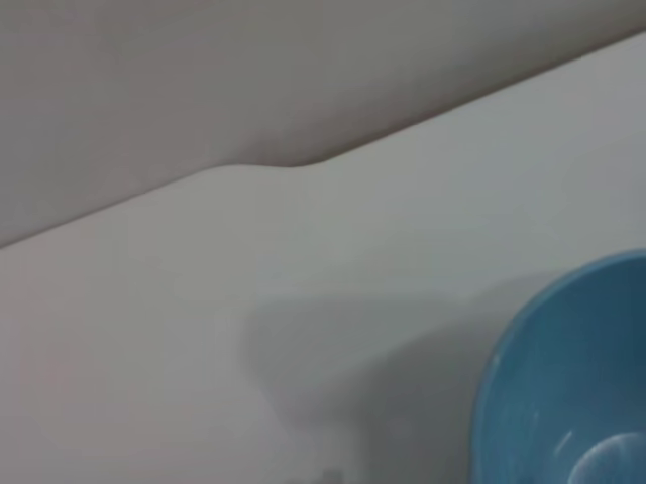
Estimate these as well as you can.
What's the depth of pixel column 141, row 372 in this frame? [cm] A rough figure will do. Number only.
27
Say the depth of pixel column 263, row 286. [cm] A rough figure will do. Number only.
28
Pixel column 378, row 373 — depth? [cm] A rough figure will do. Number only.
26
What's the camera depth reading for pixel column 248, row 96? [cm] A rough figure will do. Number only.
29
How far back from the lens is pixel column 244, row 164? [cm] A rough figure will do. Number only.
32
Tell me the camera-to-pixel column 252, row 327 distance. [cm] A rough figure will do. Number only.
27
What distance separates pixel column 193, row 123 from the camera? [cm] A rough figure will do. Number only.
29
